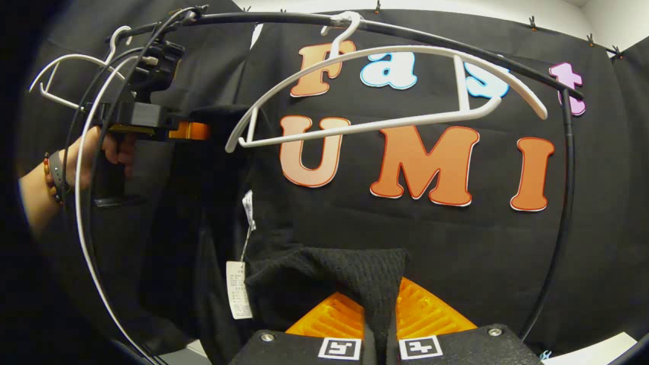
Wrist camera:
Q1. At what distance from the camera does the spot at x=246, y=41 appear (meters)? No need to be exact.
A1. Roughly 1.05 meters from the viewpoint.

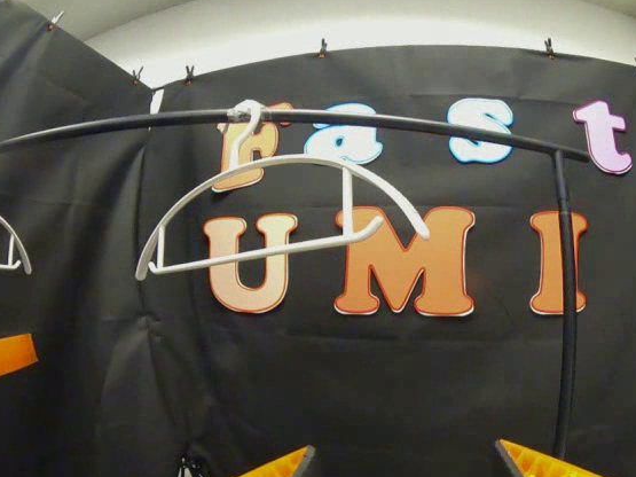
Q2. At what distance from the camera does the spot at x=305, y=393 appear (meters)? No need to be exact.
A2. Roughly 0.99 meters from the viewpoint.

